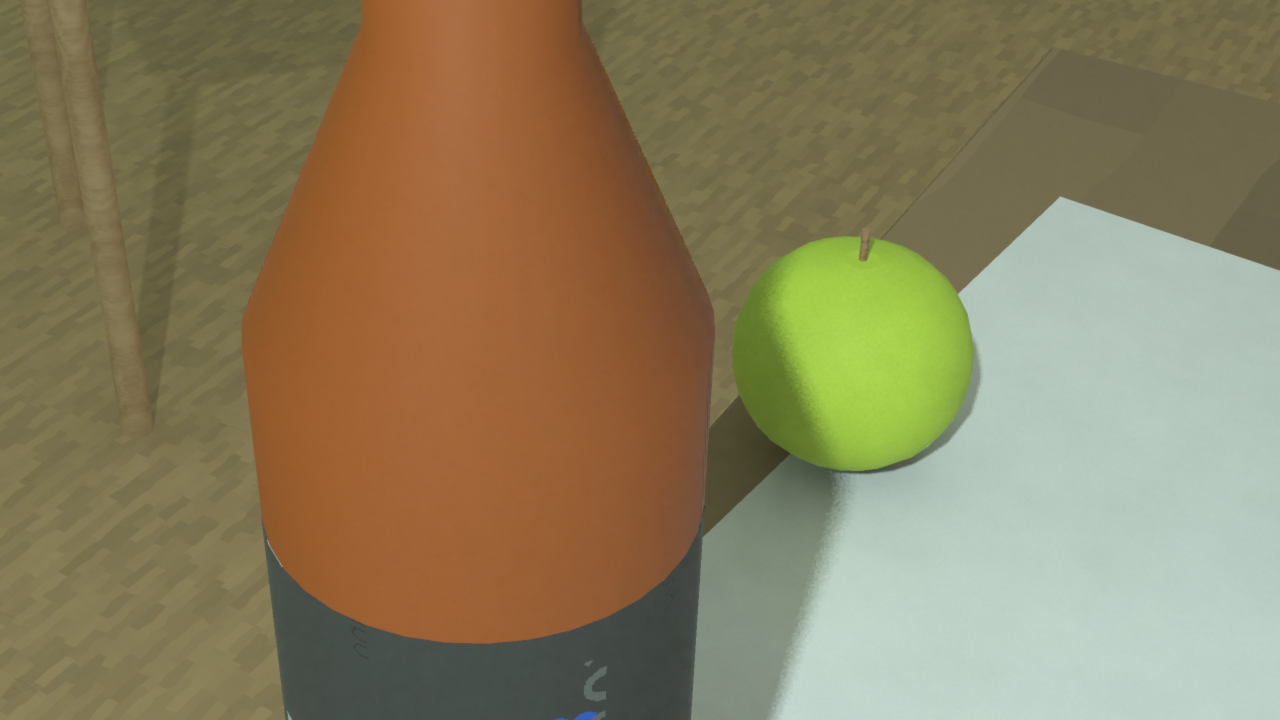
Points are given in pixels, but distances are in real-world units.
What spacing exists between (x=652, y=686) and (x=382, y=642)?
0.049m

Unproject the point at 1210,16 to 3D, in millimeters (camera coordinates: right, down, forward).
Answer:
(768, -462, 2451)

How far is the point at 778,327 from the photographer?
529 millimetres

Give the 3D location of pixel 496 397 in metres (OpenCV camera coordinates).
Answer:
(-0.021, 0.005, 0.262)

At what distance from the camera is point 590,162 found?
0.262 metres

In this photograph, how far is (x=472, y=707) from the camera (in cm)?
29.2

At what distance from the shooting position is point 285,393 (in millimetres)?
272

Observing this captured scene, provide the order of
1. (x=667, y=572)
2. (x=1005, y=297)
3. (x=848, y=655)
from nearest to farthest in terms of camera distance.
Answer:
(x=667, y=572), (x=848, y=655), (x=1005, y=297)

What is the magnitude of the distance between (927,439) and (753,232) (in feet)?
4.694

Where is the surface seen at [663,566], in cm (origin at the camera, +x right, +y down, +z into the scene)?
(0.4, 3.3, 29.5)

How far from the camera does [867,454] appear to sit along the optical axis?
1.752ft

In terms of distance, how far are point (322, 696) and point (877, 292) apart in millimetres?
263

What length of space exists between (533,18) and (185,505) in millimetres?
1378

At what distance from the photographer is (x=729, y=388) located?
172.7cm

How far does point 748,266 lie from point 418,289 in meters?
1.655

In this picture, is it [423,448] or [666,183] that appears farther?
[666,183]

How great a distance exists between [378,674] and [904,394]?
0.860 feet

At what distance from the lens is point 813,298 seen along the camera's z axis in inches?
20.74

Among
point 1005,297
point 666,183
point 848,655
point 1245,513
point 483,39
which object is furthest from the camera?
point 666,183

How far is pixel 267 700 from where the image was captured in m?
1.383

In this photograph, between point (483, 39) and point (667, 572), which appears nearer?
point (483, 39)

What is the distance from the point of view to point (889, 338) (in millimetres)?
520
